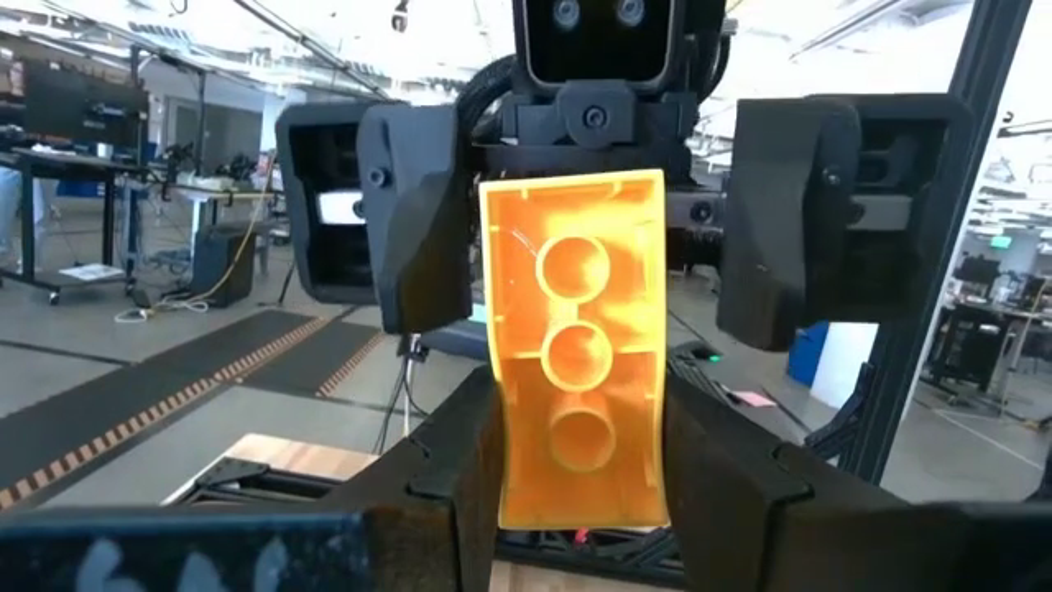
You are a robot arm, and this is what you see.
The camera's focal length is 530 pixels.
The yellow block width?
Roughly 31 millimeters
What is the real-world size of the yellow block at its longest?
Roughly 65 millimeters
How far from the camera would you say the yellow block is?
Roughly 95 millimeters
